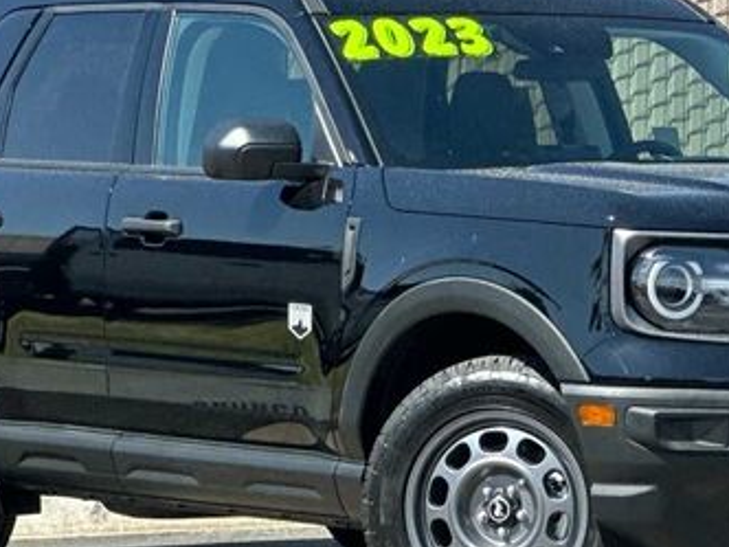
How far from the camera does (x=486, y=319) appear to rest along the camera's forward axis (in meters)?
9.24

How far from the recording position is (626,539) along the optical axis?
28.9ft

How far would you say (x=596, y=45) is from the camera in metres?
10.3

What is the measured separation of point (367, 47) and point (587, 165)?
812 millimetres

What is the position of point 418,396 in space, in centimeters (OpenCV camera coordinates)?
(14, 33, 923)

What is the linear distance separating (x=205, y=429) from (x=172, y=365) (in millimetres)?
215

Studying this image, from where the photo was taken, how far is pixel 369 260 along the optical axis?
9.39 m

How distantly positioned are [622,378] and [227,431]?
150cm

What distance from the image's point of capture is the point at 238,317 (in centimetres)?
973

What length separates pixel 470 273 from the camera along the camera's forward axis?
910cm

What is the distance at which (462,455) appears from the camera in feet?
30.4

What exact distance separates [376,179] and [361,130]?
0.79 ft

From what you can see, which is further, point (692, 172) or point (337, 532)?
point (337, 532)

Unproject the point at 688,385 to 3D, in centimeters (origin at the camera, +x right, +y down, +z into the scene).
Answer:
(82, 28, 874)

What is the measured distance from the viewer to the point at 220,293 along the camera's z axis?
385 inches

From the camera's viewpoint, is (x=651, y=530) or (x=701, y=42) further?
(x=701, y=42)

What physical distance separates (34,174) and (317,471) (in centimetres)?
159

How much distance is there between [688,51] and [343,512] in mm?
2002

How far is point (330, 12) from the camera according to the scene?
9983 mm

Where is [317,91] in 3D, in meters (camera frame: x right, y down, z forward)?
(-0.13, -0.52, 9.83)
